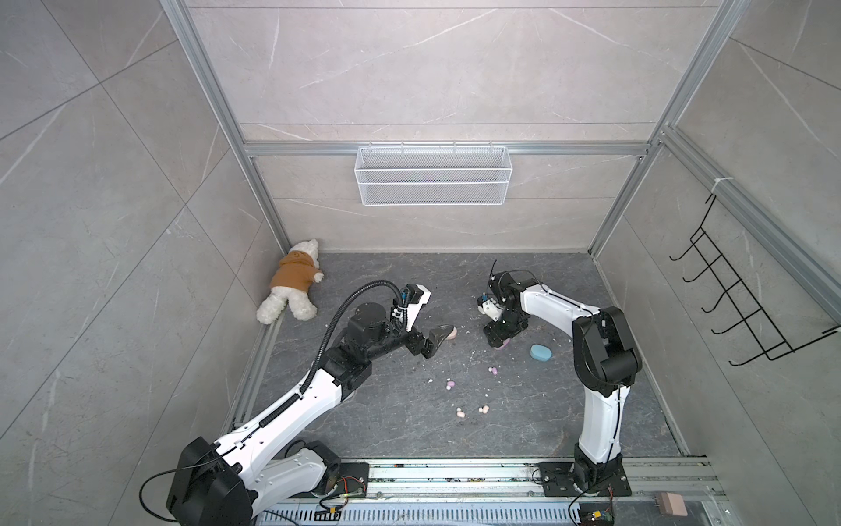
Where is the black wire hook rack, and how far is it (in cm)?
(701, 239), 78.5 cm
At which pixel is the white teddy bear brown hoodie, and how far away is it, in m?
(295, 272), 1.070 m
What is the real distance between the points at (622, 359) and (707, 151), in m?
0.62
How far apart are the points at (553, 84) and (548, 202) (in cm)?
37.5
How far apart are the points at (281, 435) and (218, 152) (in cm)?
78.5
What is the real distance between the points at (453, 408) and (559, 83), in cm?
89.2
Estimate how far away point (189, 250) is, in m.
0.75
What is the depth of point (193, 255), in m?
0.76
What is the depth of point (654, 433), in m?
0.82
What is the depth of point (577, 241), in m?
1.25
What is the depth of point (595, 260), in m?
1.28
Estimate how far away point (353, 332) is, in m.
0.56
